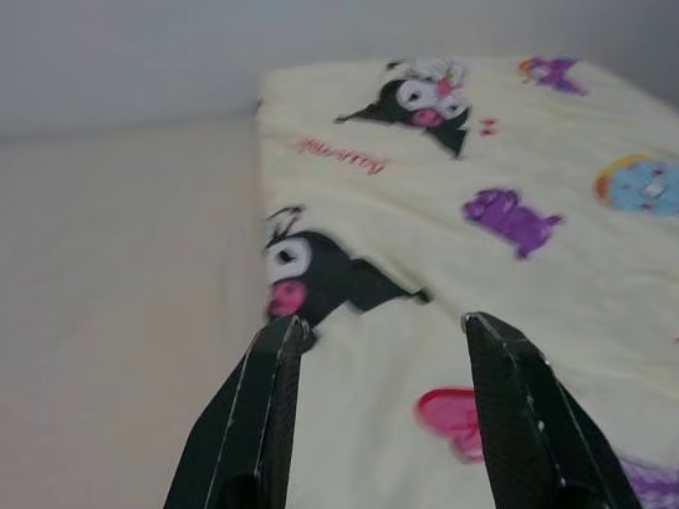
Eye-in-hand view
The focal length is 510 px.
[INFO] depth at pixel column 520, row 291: 537 millimetres
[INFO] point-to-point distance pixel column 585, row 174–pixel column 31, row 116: 897 millimetres
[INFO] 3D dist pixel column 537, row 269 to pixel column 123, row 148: 686 millimetres
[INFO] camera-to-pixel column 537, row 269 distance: 562 millimetres
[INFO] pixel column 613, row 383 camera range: 447 millimetres
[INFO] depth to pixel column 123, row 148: 863 millimetres
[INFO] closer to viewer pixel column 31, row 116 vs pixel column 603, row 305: pixel column 603, row 305
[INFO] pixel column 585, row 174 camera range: 673 millimetres
